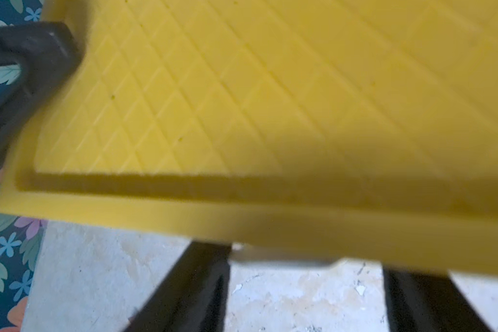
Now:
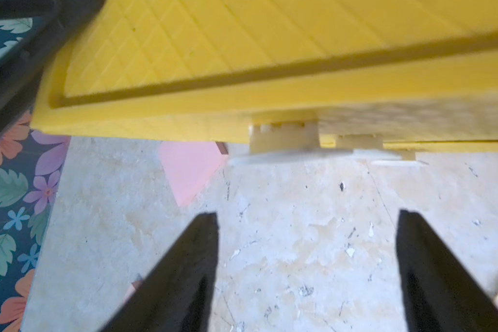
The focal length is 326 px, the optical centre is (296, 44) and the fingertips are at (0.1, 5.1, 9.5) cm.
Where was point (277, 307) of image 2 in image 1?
out of view
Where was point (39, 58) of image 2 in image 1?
[3, 134]
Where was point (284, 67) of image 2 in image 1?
[300, 180]
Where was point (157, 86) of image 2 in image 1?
[140, 179]
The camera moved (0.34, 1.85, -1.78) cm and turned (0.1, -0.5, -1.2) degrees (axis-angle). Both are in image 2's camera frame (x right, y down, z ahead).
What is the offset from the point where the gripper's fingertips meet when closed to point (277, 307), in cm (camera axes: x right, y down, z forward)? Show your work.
Match in image 1: out of view, so can't triangulate
Depth ≈ 28.4 cm
Right of the camera ≈ -1.8 cm
Down from the camera ≈ 21.4 cm
Offset = (right, down, depth) - fingertips = (-1.8, 21.4, 28.4) - (0.1, 5.1, 9.5) = (-1.9, 16.3, 18.9) cm
Between the fingers? no
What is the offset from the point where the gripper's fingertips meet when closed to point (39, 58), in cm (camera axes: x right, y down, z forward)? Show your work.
Match in image 1: (3, 134)
Lens distortion: small
Without the rotation = (3, 134) rotated by (-0.1, 0.5, 1.2) degrees = (6, 128)
Disparity in y = 128 - 58 = 70 px
Pixels from centre = 128 - 44 = 84 px
Depth = (focal length · move down - pixels from centre · move ahead) / disparity = (326 · 1.85 - 84 · (-1.78)) / 70 = (603.1 - (-149.52)) / 70 = 752.62 / 70 = 10.8 cm
Right of the camera = (x - centre x) · depth / focal length = (39 - 296) · 10.8 / 326 = -8.5 cm
Down from the camera = (y - centre y) · depth / focal length = (58 - 44) · 10.8 / 326 = 0.5 cm
Offset = (right, down, depth) - fingertips = (-8.5, 0.5, 10.8) - (0.1, 5.1, 9.5) = (-8.6, -4.6, 1.3) cm
Between the fingers? no
